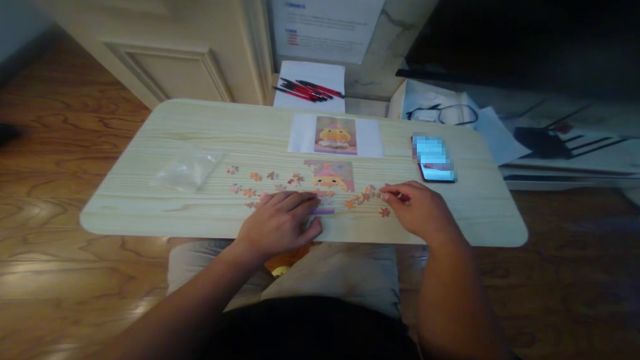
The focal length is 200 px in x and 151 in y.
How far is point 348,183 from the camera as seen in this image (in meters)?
0.40

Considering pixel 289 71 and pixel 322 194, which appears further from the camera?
pixel 289 71

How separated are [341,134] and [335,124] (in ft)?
0.14

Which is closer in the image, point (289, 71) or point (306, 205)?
point (306, 205)

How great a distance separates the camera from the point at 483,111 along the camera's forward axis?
30.38 inches

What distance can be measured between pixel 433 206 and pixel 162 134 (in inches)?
20.68

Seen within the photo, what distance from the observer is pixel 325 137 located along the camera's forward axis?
0.45 meters

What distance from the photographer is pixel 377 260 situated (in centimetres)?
48.2

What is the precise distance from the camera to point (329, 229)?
360 millimetres

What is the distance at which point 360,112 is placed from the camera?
0.83m

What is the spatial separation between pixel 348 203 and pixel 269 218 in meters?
0.15

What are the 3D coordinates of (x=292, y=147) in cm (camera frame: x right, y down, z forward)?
(-6.0, -9.3, 43.5)

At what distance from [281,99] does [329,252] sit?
581 mm

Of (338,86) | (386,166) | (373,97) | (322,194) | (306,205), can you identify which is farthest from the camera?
(373,97)

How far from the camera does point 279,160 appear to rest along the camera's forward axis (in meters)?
0.41

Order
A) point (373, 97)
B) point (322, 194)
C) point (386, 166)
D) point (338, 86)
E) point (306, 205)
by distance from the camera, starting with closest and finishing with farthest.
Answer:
point (306, 205)
point (322, 194)
point (386, 166)
point (338, 86)
point (373, 97)

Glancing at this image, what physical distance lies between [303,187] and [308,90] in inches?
17.36

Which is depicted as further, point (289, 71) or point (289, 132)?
point (289, 71)

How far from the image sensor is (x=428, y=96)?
77.9cm

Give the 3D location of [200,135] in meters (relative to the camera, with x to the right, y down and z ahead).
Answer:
(-0.246, -0.123, 0.424)

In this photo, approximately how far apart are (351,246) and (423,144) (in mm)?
380

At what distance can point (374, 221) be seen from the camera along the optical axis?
14.60 inches

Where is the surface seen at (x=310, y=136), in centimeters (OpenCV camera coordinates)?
(-2.1, -13.1, 45.1)
